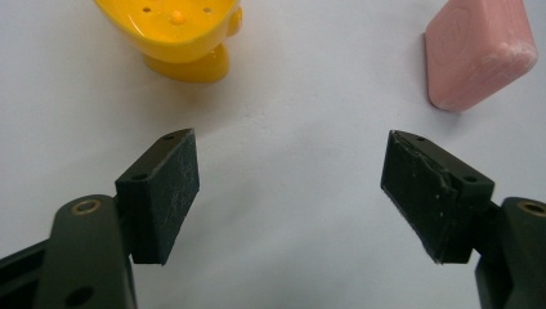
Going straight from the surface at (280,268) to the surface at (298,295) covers 1.4 cm.
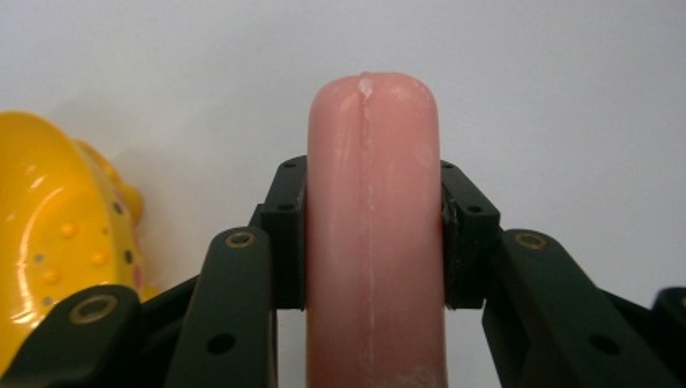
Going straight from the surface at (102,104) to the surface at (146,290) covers 11.4 cm.
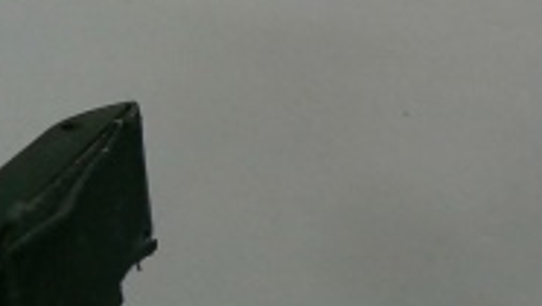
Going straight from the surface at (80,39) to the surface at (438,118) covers 10.8 cm.
